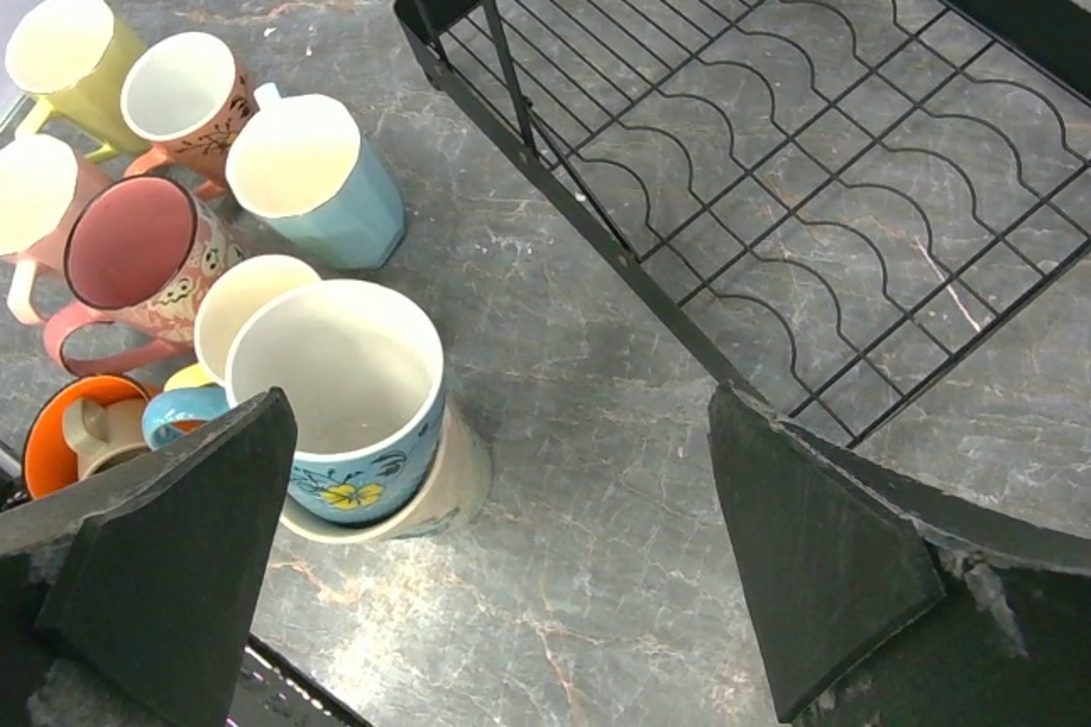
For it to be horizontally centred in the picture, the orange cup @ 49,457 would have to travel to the right.
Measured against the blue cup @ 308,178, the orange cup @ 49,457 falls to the left in the image.
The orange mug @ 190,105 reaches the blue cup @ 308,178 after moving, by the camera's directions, 0.092m to the right, 0.059m down and 0.055m back.
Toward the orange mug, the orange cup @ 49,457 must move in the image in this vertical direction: up.
